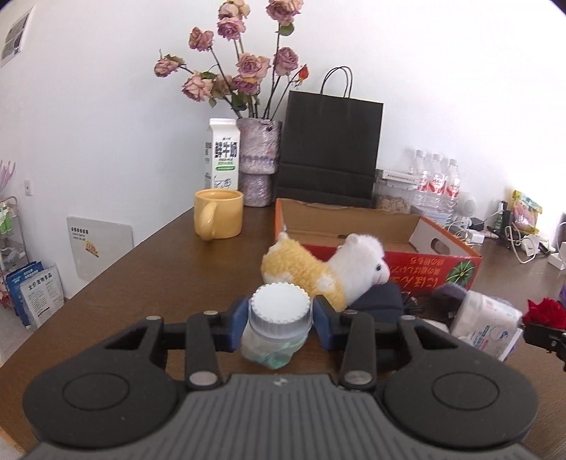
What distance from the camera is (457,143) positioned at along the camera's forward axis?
2.269ft

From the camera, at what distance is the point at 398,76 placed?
64.8 cm

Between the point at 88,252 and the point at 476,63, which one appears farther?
the point at 88,252

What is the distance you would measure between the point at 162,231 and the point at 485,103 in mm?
1058

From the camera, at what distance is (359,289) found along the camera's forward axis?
0.267m

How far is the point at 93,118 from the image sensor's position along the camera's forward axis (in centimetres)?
77.3

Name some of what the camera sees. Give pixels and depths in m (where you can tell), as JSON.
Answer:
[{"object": "yellow mug", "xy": [218, 218], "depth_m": 0.471}, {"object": "small clear jar", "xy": [274, 331]}, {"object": "tissue pack", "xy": [485, 326], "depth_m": 0.210}]

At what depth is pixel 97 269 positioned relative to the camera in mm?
1000

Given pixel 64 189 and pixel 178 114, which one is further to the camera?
pixel 64 189

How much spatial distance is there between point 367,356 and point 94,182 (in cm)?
114.7

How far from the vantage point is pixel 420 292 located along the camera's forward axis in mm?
350

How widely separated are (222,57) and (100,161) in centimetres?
61.1

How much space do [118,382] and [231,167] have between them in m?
0.638

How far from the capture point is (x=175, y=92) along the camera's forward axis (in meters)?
0.729

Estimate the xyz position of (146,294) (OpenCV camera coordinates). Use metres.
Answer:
(-0.171, 0.073, 0.299)

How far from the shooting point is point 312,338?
0.262 m

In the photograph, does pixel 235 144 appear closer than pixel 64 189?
Yes

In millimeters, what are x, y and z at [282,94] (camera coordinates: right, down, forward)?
(2, -416, 695)
